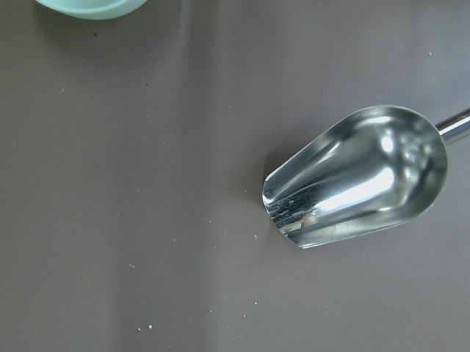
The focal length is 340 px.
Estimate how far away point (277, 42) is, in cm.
30.4
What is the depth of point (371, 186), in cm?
28.5
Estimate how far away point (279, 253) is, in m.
0.32
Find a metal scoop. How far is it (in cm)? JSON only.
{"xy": [372, 171], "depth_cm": 28.4}
